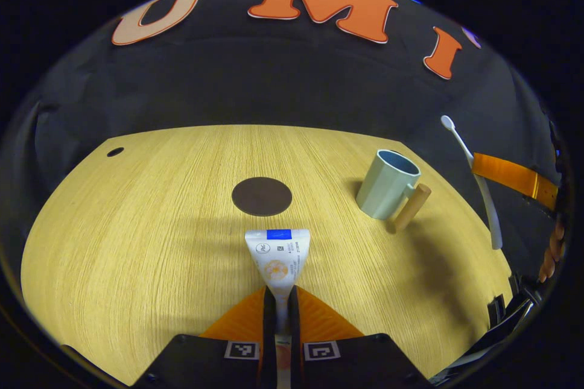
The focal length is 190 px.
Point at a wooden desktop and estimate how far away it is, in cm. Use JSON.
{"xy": [136, 239], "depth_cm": 20.5}
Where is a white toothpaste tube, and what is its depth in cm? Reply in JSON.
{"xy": [278, 259], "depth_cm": 13.2}
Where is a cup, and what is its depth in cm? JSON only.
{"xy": [386, 186], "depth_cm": 24.8}
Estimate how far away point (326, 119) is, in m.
0.581
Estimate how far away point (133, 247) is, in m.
0.195
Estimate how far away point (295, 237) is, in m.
0.137
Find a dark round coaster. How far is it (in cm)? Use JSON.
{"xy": [260, 196], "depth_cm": 29.5}
